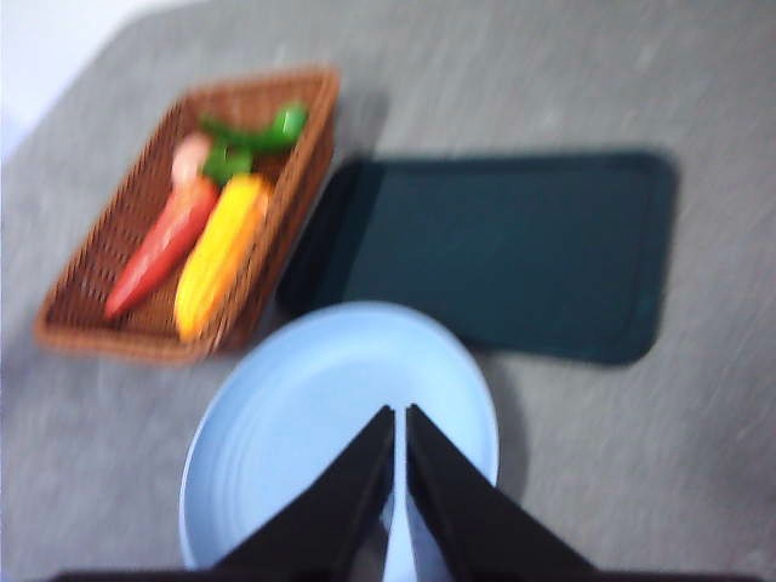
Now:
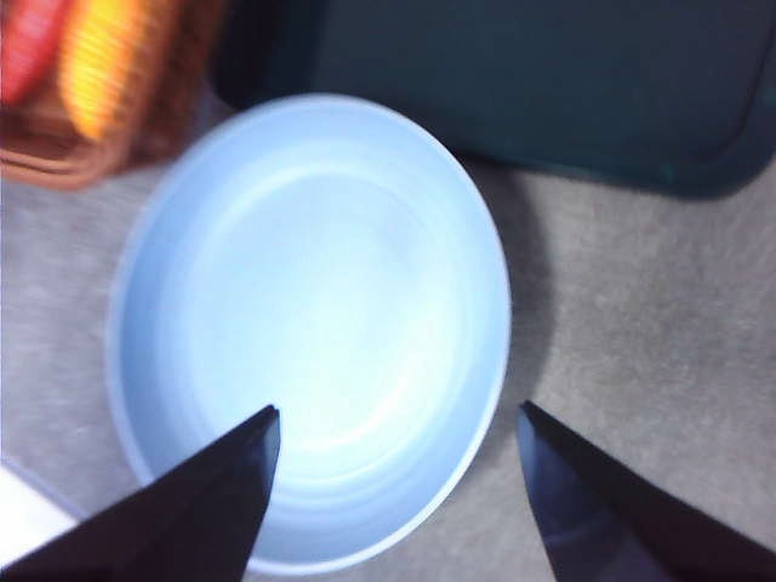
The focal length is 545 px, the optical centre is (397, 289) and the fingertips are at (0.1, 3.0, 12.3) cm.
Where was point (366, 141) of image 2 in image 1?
[393, 331]
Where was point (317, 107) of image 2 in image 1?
[361, 310]
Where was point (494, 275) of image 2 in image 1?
[481, 411]
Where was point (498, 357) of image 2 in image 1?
[492, 469]
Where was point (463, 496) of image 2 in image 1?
out of view
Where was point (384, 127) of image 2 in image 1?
[407, 321]
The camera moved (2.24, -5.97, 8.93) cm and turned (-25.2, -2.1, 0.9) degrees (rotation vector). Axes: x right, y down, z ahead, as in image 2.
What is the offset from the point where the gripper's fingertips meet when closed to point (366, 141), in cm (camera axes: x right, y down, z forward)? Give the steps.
Same point in image 1: (393, 331)
Lens distortion: small
With the camera's turn undone = (393, 331) rotated by (25.2, 2.1, -0.9) degrees = (412, 82)
Parallax in y = 82 - 141 = -59 px
Pixels from centre = 82 - 289 = -207 px
Depth = (focal length × move down - pixels from centre × move ahead) / parallax = (545 × (-5.97) - (-207) × 8.93) / (-59) = (-3253.65 - (-1848.51)) / (-59) = -1405.14 / (-59) = 23.8 cm
Right of the camera = (x - centre x) × depth / focal length = (366 - 397) × 23.8 / 545 = -1.4 cm
Down from the camera = (y - centre y) × depth / focal length = (141 - 289) × 23.8 / 545 = -6.5 cm
From the fingertips = (right, down, depth) - fingertips = (-1.4, -6.5, 23.8) - (0.1, 3.0, 12.3) = (-1.5, -9.5, 11.5) cm
Between the fingers? no
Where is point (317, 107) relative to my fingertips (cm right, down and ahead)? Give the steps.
Same point in image 1: (361, 310)
Lens distortion: small
With the camera's turn undone = (361, 310) rotated by (25.2, 2.1, -0.9) degrees = (377, 58)
Parallax in x = 377 - 317 = 60 px
Pixels from centre = 377 - 397 = -20 px
Depth = (focal length × move right - pixels from centre × move ahead) / parallax = (545 × 2.24 - (-20) × 8.93) / 60 = (1220.8 - (-178.6)) / 60 = 1399.4 / 60 = 23.3 cm
Right of the camera = (x - centre x) × depth / focal length = (317 - 397) × 23.3 / 545 = -3.4 cm
Down from the camera = (y - centre y) × depth / focal length = (107 - 289) × 23.3 / 545 = -7.8 cm
From the fingertips = (right, down, depth) - fingertips = (-3.4, -7.8, 23.3) - (0.1, 3.0, 12.3) = (-3.5, -10.8, 11.0) cm
Between the fingers? no
